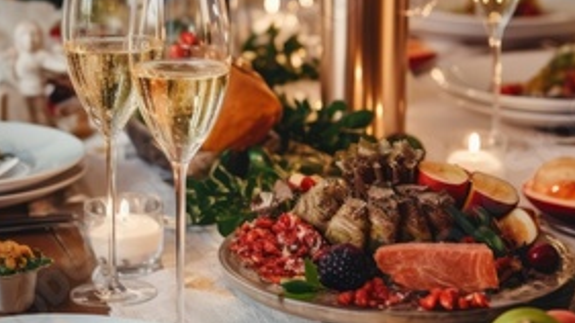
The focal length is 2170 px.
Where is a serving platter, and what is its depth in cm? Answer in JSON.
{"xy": [400, 311], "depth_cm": 151.9}
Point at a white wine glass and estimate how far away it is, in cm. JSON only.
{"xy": [181, 78], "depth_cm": 154.0}
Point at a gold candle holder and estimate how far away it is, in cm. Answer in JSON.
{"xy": [367, 45], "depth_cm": 201.8}
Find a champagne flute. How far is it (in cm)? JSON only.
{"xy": [103, 90], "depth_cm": 167.0}
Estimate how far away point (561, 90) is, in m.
2.192
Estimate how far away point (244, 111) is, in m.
1.931
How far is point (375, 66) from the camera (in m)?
2.025
